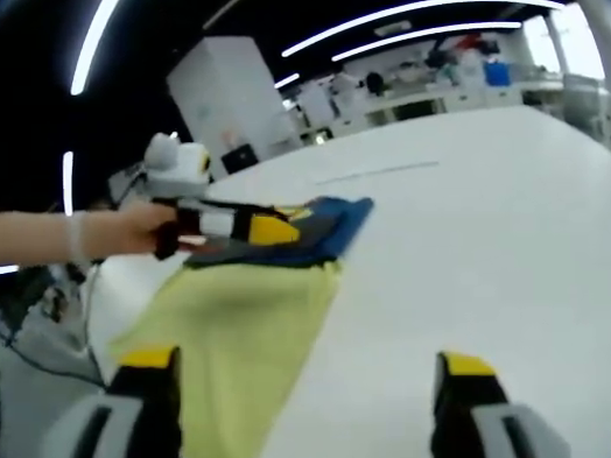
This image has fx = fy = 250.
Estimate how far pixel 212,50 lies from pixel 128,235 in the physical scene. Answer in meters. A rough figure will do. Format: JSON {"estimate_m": 3.18}
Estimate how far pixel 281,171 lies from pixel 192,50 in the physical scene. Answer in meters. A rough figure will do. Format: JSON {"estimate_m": 2.90}
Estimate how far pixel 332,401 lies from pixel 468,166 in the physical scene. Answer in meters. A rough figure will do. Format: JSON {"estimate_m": 0.40}
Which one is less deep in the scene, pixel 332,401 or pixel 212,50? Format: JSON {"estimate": "pixel 332,401"}
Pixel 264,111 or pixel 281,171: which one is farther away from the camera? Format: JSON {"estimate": "pixel 264,111"}
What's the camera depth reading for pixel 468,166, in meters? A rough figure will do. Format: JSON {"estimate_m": 0.34}
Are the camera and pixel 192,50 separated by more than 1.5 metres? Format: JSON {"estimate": true}
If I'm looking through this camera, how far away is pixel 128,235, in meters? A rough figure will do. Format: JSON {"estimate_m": 0.23}
